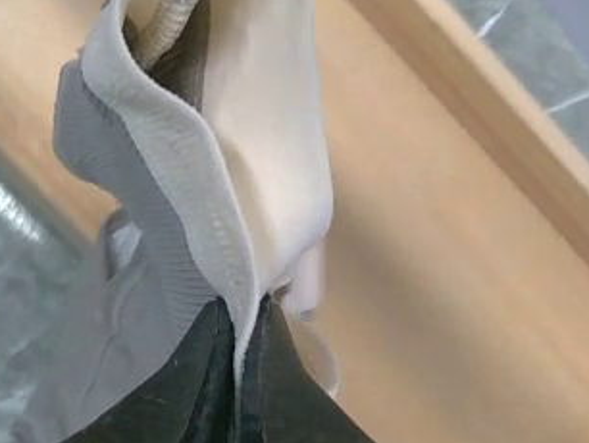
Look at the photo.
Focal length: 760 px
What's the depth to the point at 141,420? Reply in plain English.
The camera is 8.7 cm from the point at 141,420.

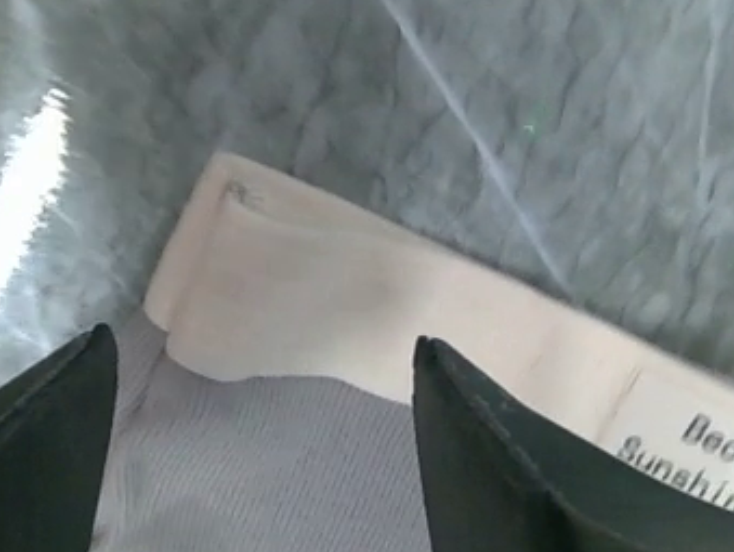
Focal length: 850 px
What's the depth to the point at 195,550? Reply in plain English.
The camera is 20.3 cm from the point at 195,550.

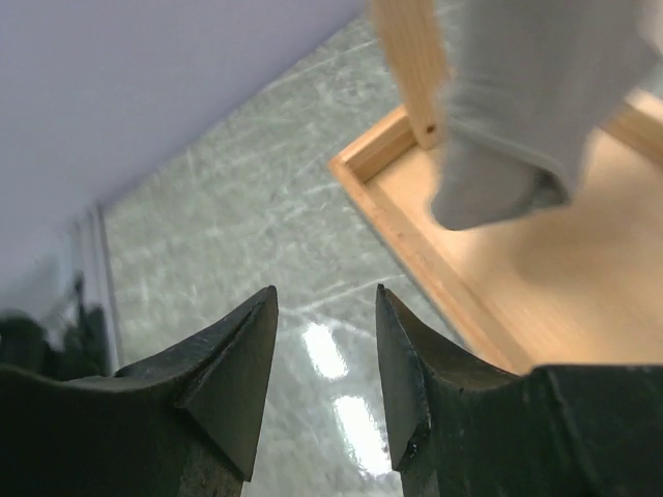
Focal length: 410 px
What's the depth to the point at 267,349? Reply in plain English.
The camera is 13.1 cm from the point at 267,349.

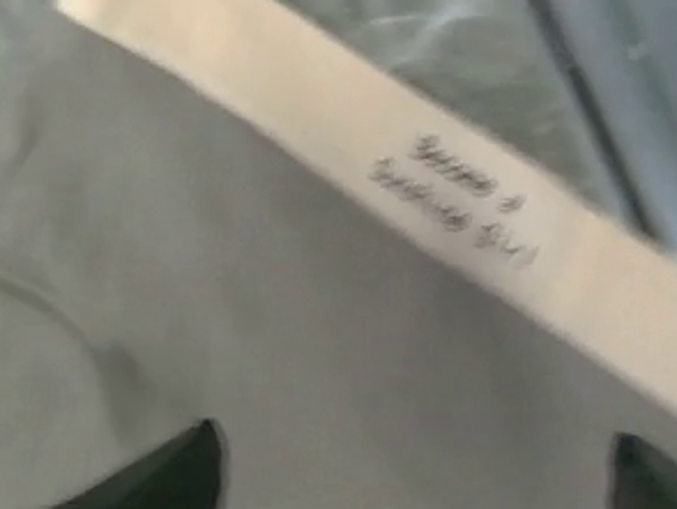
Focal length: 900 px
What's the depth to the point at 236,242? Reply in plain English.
The camera is 28.6 cm from the point at 236,242.

